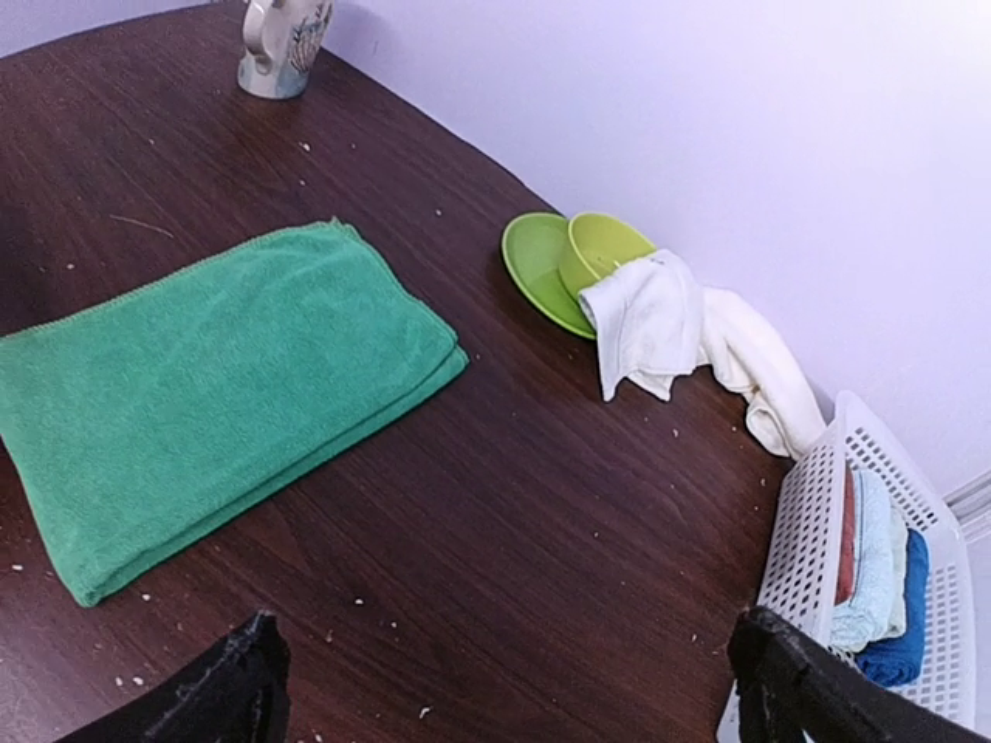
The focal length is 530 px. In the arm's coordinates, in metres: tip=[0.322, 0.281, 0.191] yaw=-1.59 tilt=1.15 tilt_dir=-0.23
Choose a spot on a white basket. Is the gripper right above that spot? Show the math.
White basket: at (802, 558)
Where the gripper would land: (358, 692)
Offset right in the image ~ 0.287 m
Offset up in the image ~ 0.081 m
Image right, in the arm's axes = (cos(yaw), sin(yaw)) = (cos(-1.59), sin(-1.59)) = (-0.019, -1.000)
Image up, in the arm's axes = (-sin(yaw), cos(yaw)) = (1.000, -0.019)
Move = offset right * image right + offset up * image up = 0.287 * (-0.019, -1.000) + 0.081 * (1.000, -0.019) = (0.076, -0.289) m
Target = tip + move = (0.322, 0.281) + (0.076, -0.289) = (0.398, -0.008) m
Distance to move = sqrt(0.076**2 + (-0.289)**2) = 0.299 m
Lined up (within 0.02 m)? 0.299 >= 0.02, so no
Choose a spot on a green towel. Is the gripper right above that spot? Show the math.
Green towel: at (166, 406)
Where the gripper would land: (358, 692)
Offset right in the image ~ -0.126 m
Offset up in the image ~ 0.121 m
Image right, in the arm's axes = (cos(yaw), sin(yaw)) = (cos(-1.59), sin(-1.59)) = (-0.019, -1.000)
Image up, in the arm's axes = (-sin(yaw), cos(yaw)) = (1.000, -0.019)
Move = offset right * image right + offset up * image up = -0.126 * (-0.019, -1.000) + 0.121 * (1.000, -0.019) = (0.123, 0.124) m
Target = tip + move = (0.322, 0.281) + (0.123, 0.124) = (0.445, 0.405) m
Distance to move = sqrt(0.123**2 + 0.124**2) = 0.175 m
Lined up (within 0.02 m)? 0.175 >= 0.02, so no
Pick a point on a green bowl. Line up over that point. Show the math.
Green bowl: at (604, 243)
Where the gripper would land: (358, 692)
Offset right in the image ~ 0.161 m
Offset up in the image ~ 0.373 m
Image right, in the arm's axes = (cos(yaw), sin(yaw)) = (cos(-1.59), sin(-1.59)) = (-0.019, -1.000)
Image up, in the arm's axes = (-sin(yaw), cos(yaw)) = (1.000, -0.019)
Move = offset right * image right + offset up * image up = 0.161 * (-0.019, -1.000) + 0.373 * (1.000, -0.019) = (0.370, -0.168) m
Target = tip + move = (0.322, 0.281) + (0.370, -0.168) = (0.692, 0.113) m
Distance to move = sqrt(0.370**2 + (-0.168)**2) = 0.406 m
Lined up before moving (within 0.02 m)? 0.406 >= 0.02, so no
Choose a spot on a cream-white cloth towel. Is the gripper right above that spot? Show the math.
Cream-white cloth towel: at (661, 325)
Where the gripper would land: (358, 692)
Offset right in the image ~ 0.189 m
Offset up in the image ~ 0.267 m
Image right, in the arm's axes = (cos(yaw), sin(yaw)) = (cos(-1.59), sin(-1.59)) = (-0.019, -1.000)
Image up, in the arm's axes = (-sin(yaw), cos(yaw)) = (1.000, -0.019)
Move = offset right * image right + offset up * image up = 0.189 * (-0.019, -1.000) + 0.267 * (1.000, -0.019) = (0.263, -0.194) m
Target = tip + move = (0.322, 0.281) + (0.263, -0.194) = (0.585, 0.087) m
Distance to move = sqrt(0.263**2 + (-0.194)**2) = 0.327 m
Lined up (within 0.02 m)? 0.327 >= 0.02, so no
